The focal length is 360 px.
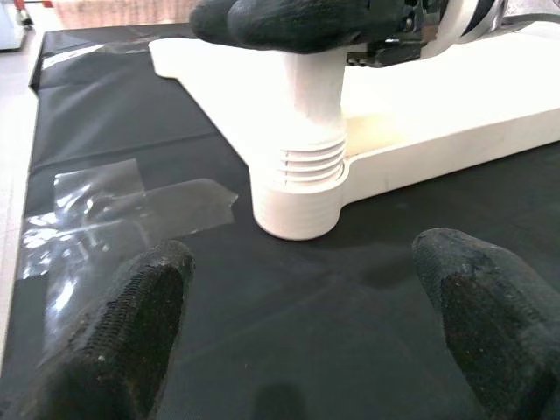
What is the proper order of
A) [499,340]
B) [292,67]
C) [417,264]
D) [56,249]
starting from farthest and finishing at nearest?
[56,249], [292,67], [417,264], [499,340]

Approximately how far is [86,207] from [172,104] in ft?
0.614

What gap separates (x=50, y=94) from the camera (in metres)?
0.399

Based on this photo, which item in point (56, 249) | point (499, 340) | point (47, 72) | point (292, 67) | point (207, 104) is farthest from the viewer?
point (47, 72)

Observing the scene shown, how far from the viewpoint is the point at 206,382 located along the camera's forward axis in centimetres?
16.6

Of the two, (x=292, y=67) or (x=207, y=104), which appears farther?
(x=207, y=104)

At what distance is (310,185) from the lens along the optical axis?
20.0 centimetres

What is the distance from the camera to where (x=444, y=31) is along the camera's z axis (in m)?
0.178

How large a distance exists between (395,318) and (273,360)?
0.222ft

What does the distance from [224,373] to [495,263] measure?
139 millimetres

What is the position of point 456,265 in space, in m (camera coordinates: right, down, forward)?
(0.038, 0.012, 0.078)

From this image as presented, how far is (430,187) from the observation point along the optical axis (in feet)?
0.923

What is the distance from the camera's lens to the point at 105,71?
1.530 ft

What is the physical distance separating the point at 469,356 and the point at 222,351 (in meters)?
0.130

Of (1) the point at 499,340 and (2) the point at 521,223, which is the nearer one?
(1) the point at 499,340

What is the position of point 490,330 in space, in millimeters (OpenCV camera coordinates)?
(40, 24, 69)

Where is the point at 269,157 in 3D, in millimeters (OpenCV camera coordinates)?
(-7, -28, 195)

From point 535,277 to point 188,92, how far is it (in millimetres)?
417

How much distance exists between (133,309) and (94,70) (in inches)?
19.55

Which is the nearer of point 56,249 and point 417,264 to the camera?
point 417,264

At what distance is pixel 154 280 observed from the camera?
0.076 m

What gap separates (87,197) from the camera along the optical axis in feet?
0.859

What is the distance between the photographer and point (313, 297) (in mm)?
202
